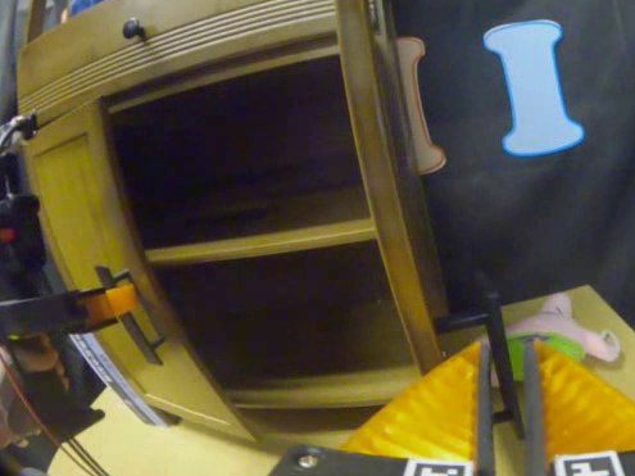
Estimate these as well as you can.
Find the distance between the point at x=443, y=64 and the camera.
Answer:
approx. 67.0 centimeters
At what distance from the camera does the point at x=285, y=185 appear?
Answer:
approx. 73.8 centimeters
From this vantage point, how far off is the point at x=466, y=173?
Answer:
approx. 73.8 centimeters
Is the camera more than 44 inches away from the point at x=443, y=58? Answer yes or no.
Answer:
no
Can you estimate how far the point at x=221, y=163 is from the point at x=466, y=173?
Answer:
approx. 48.1 centimeters
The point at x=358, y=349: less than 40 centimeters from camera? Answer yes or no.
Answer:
no
